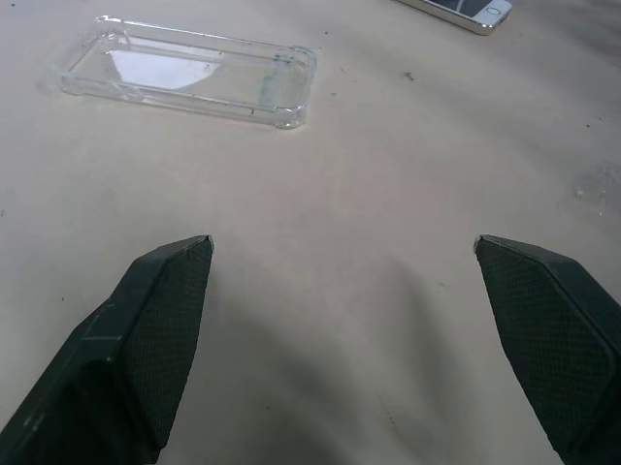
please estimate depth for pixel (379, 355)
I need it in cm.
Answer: Approximately 11.7 cm
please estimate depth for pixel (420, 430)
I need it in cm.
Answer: Approximately 10.5 cm
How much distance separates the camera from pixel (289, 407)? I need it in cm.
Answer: Approximately 10.5 cm
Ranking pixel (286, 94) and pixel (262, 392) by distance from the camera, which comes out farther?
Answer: Pixel (286, 94)
